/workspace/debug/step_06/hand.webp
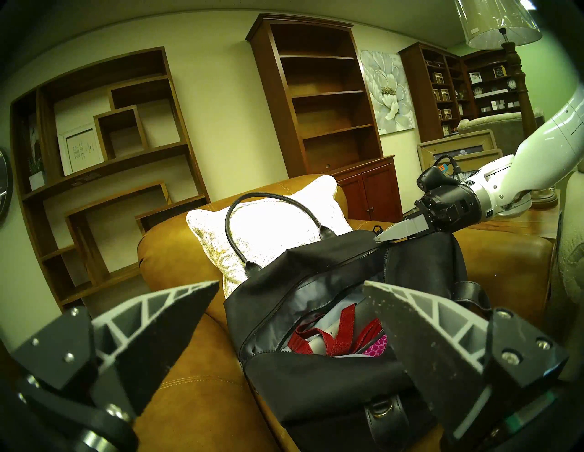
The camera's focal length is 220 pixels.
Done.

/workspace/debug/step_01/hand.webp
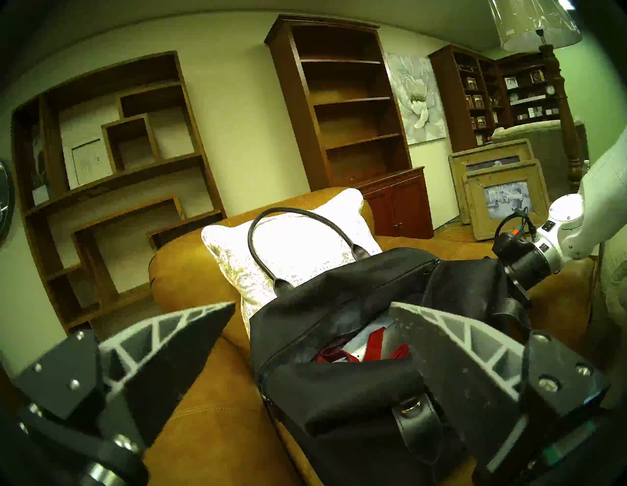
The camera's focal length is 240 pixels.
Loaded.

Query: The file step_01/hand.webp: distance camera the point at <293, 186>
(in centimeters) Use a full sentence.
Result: In camera coordinates, the point at <293, 186> has a depth of 190 cm.
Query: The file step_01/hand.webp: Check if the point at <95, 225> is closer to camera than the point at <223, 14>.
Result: yep
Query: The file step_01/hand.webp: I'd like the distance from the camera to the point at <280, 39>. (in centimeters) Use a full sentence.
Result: From where the picture was taken, the point at <280, 39> is about 153 cm away.
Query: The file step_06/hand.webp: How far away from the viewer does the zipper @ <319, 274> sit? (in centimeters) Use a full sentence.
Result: From where the picture was taken, the zipper @ <319, 274> is about 43 cm away.
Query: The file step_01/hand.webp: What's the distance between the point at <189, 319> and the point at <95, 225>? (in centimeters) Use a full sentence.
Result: A straight line from the point at <189, 319> to the point at <95, 225> would be 155 cm long.
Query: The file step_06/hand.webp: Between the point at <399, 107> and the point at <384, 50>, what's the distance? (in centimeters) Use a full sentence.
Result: The direct distance between the point at <399, 107> and the point at <384, 50> works out to 76 cm.
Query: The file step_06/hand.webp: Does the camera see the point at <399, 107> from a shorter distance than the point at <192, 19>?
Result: nope
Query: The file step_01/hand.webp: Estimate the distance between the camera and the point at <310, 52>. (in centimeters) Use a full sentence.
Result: The point at <310, 52> appears at a camera distance of 178 cm.
